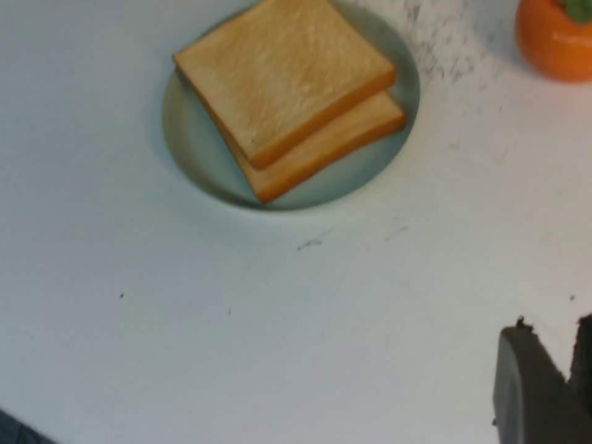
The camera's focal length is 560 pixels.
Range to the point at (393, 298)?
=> ~0.349 metres.
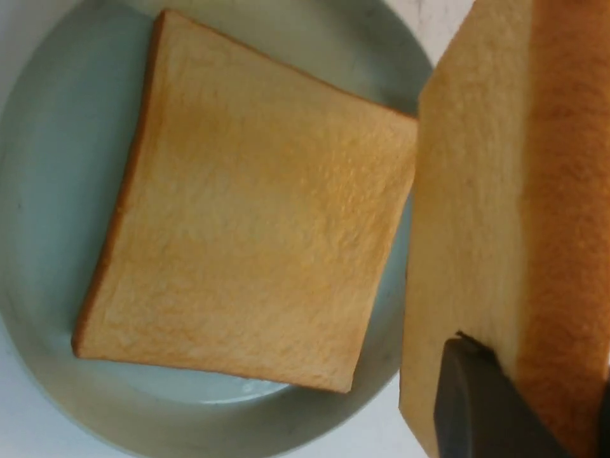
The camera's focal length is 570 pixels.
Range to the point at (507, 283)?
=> ~0.104 metres.
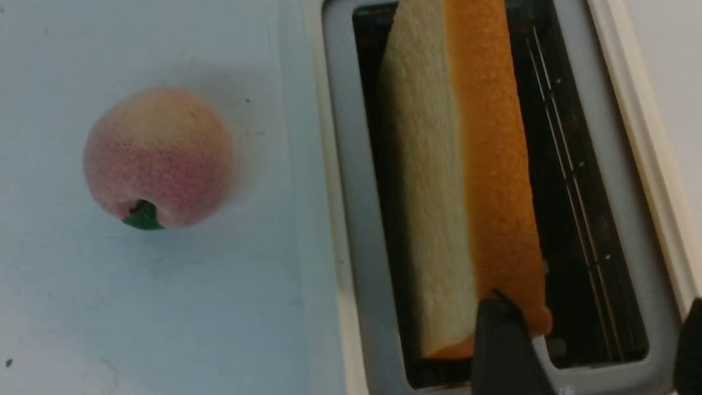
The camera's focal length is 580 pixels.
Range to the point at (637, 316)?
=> ~0.174 metres.
